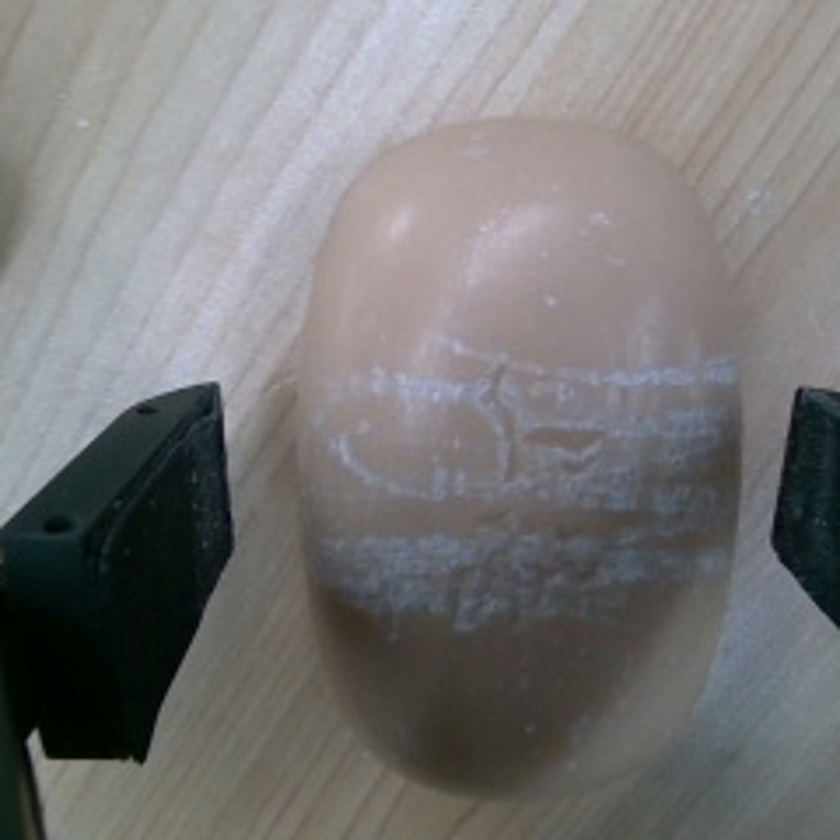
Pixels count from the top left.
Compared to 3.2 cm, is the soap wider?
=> yes
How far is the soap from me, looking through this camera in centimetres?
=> about 7.7 cm
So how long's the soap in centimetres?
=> about 7.7 cm
